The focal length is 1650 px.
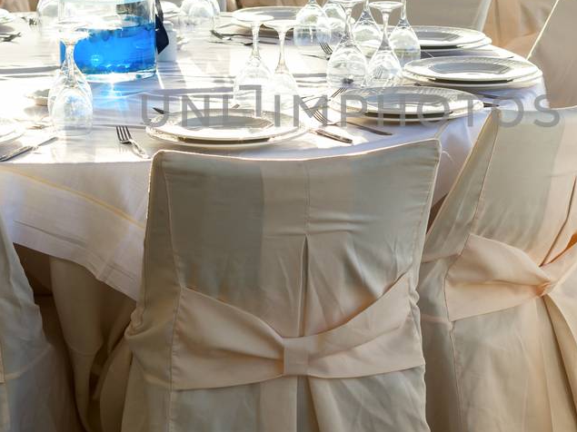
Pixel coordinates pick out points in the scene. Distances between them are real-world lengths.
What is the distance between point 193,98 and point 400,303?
2.74 ft

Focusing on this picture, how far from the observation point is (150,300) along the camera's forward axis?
281 cm

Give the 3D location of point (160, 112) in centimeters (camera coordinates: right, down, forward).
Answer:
(-26, -21, 340)

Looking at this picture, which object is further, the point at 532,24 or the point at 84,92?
the point at 532,24

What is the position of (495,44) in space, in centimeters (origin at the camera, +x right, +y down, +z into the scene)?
(68, -56, 533)

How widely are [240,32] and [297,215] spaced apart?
160 cm

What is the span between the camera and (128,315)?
10.5ft

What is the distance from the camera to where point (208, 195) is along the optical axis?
8.70 feet

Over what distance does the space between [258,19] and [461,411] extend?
4.03 ft

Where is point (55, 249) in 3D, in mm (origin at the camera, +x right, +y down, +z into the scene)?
(-426, 60, 3045)

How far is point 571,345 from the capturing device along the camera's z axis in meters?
3.30

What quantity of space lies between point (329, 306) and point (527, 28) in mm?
2607

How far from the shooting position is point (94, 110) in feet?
11.2

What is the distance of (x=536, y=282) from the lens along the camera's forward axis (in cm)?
323

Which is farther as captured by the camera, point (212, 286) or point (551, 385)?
point (551, 385)

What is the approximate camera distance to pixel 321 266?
275 cm

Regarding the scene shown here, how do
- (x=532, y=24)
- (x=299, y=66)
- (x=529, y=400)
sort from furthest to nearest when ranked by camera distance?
1. (x=532, y=24)
2. (x=299, y=66)
3. (x=529, y=400)

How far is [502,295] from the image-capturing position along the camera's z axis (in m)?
3.20

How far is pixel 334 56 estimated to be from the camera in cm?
359

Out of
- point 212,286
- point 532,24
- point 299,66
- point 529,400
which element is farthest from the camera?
point 532,24

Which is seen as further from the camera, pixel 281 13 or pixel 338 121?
pixel 281 13

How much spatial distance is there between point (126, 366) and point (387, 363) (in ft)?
1.70

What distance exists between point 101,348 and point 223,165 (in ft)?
2.42
